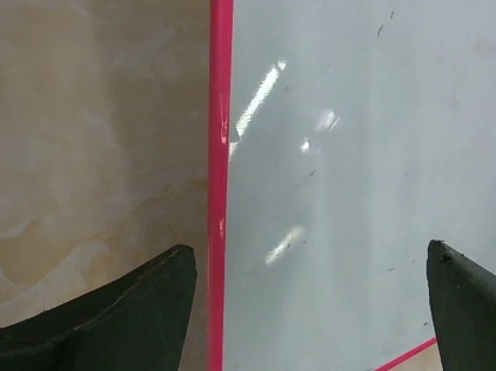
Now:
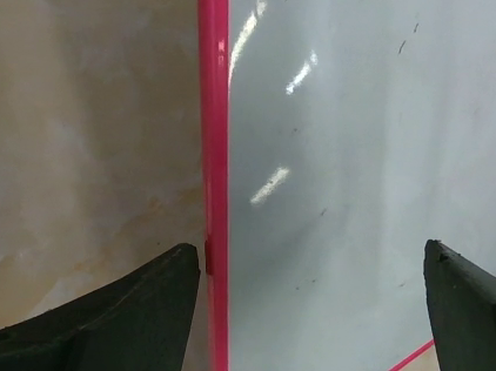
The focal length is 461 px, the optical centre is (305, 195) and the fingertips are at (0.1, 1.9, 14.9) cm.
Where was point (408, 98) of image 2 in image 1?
[388, 79]
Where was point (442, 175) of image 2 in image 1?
[424, 167]
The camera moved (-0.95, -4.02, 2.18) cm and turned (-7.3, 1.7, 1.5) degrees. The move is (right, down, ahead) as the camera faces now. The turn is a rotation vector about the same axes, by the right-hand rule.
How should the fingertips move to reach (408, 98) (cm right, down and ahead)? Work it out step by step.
In image 1: (388, 79)
Lens distortion: small
With the camera's turn undone = (388, 79) rotated by (7.3, -1.7, -1.5) degrees = (373, 13)
Parallax in y = 13 - 98 = -85 px
Pixels from centre = 13 - 195 = -182 px
Depth = (focal length · move down - pixels from centre · move ahead) / parallax = (461 · (-4.02) - (-182) · 2.18) / (-85) = (-1853.22 - (-396.76)) / (-85) = -1456.46 / (-85) = 17.1 cm
Right of the camera = (x - centre x) · depth / focal length = (408 - 305) · 17.1 / 461 = 3.8 cm
Down from the camera = (y - centre y) · depth / focal length = (98 - 195) · 17.1 / 461 = -3.6 cm
Offset = (right, down, depth) - fingertips = (3.8, -3.6, 17.1) - (0.1, 1.9, 14.9) = (3.7, -5.5, 2.2) cm
Is that point where the fingertips would close? no
